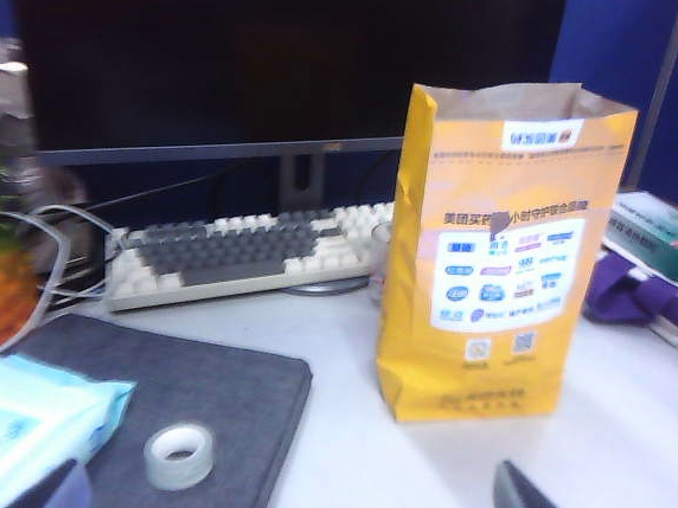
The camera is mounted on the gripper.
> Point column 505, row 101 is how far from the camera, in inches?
16.9 inches
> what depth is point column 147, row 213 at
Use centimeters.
73.8 centimeters
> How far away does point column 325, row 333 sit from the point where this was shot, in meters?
0.589 meters
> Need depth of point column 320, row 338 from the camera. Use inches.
22.8 inches
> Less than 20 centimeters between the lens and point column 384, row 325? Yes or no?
no
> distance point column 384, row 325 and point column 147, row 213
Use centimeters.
42.2 centimeters
